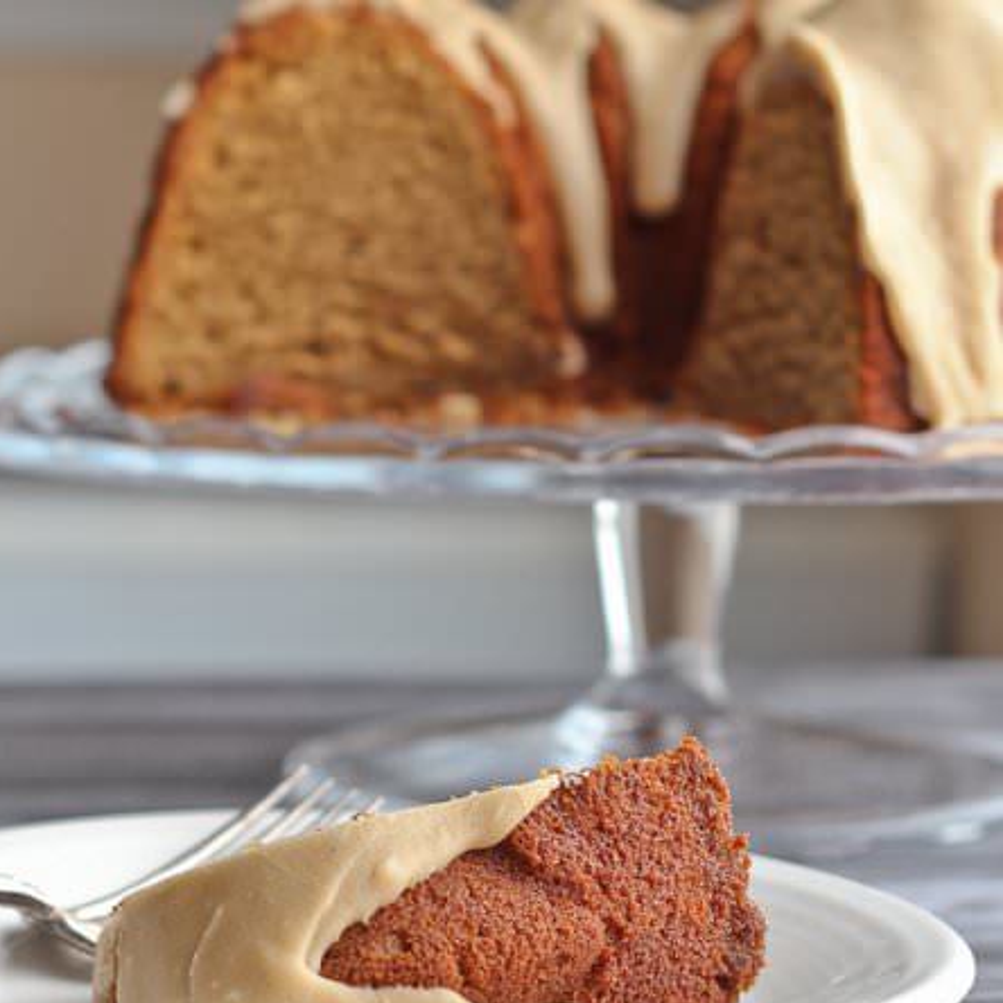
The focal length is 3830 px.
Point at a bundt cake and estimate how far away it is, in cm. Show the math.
Position in the image: (457, 922)
Opposite edges: (96, 981), (746, 882)
Size in pixels = √((746 - 96)² + (981 - 882)²) = 657 px
Actual size ≈ 10.2 cm
Depth = focal length × actual size / size in pixels = 3830 × 10.2 / 657 = 59.5 cm
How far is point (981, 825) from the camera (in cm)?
86.6
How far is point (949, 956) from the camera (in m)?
0.613
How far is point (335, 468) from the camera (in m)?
0.824
